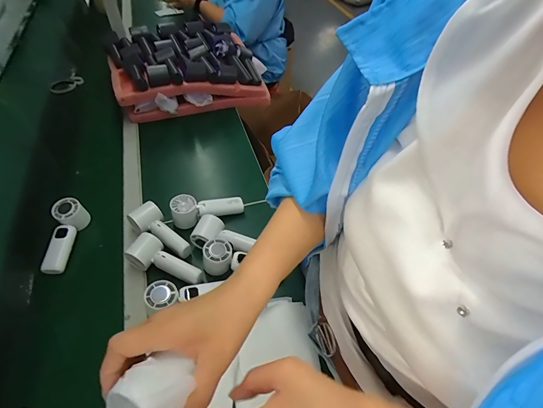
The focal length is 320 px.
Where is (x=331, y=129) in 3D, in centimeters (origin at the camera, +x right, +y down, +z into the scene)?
(5.5, -6.8, 29.3)

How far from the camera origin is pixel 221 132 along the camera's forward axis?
3.253 feet

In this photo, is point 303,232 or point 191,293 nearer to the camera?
point 303,232

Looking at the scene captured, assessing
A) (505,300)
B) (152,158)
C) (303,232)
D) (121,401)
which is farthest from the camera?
(152,158)

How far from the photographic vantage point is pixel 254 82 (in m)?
1.003

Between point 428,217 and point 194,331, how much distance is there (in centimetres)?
19.8

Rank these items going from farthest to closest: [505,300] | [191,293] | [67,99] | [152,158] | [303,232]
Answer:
[67,99] → [152,158] → [191,293] → [303,232] → [505,300]

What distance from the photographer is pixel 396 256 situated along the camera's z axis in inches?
9.17

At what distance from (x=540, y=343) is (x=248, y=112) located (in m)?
1.438

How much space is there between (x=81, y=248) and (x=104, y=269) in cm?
6.5

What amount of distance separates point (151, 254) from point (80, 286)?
16.4cm

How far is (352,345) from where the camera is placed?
0.359 meters

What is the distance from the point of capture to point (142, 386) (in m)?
0.230

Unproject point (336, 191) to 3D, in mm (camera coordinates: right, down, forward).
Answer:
(60, -11, 299)

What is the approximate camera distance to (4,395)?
1.703 ft

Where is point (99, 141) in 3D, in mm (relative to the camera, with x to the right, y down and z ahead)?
(-624, -227, 1159)

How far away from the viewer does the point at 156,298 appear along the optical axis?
53.8 centimetres

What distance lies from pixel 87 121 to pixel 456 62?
1.208 metres

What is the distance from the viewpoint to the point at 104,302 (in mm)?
647

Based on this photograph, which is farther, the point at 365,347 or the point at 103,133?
the point at 103,133

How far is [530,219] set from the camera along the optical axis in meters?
0.147

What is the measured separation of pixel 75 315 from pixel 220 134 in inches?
24.10

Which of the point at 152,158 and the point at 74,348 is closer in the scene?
the point at 74,348
